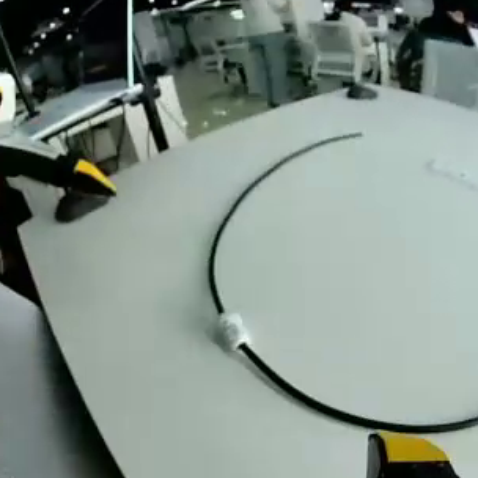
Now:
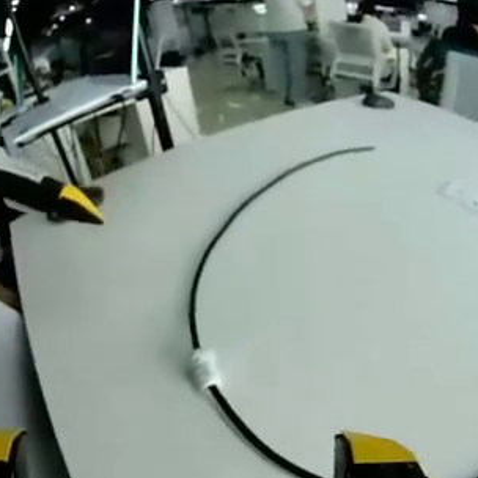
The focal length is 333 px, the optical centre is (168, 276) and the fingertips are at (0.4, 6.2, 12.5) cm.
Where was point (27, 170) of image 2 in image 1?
[43, 149]
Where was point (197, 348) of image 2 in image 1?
[222, 312]
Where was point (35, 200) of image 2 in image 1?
[50, 177]
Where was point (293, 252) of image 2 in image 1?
[299, 226]
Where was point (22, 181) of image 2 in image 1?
[38, 159]
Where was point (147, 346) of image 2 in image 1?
[172, 316]
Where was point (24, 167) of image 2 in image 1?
[40, 146]
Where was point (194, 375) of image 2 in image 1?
[223, 336]
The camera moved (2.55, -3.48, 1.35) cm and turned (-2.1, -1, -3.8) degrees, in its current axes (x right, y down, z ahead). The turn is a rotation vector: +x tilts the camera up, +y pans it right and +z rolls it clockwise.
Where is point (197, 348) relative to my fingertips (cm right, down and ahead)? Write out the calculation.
Match in image 1: (222, 312)
Lens distortion: small
Corrected for the turn = (222, 312) rotated by (2.1, 1, 3.8) degrees = (226, 303)
Disparity in y = 303 − 348 = -45 px
Pixels from centre = 303 − 276 = 27 px
Depth = (focal length × move down − pixels from centre × move ahead) / disparity = (333 × (-3.48) − 27 × 1.35) / (-45) = (-1158.84 − 36.45) / (-45) = -1195.29 / (-45) = 26.6 cm
Right of the camera = (x − centre x) × depth / focal length = (197 − 168) × 26.6 / 333 = 2.3 cm
Down from the camera = (y − centre y) × depth / focal length = (348 − 276) × 26.6 / 333 = 5.8 cm
From the fingertips = (right, down, depth) − fingertips = (2.3, 5.8, 26.6) − (0.4, 6.2, 12.5) = (1.9, -0.4, 14.1) cm
Between the fingers? no
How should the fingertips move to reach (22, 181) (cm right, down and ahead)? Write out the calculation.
Match in image 1: (38, 159)
Lens distortion: too large to triangulate
Estimated depth ≈ 26.3 cm
Right of the camera ≈ -12.8 cm
Down from the camera ≈ -8.3 cm
From the fingertips = (right, down, depth) − fingertips = (-12.8, -8.3, 26.3) − (0.4, 6.2, 12.5) = (-13.2, -14.5, 13.8) cm
Between the fingers? no
